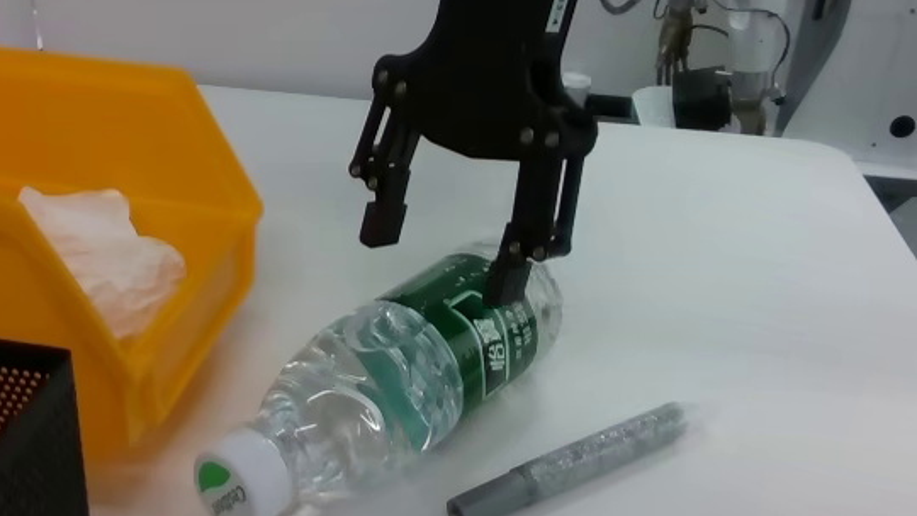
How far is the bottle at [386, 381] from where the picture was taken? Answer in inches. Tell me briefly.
The distance between the lens and the bottle at [386, 381] is 15 inches.

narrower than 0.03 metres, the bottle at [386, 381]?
no

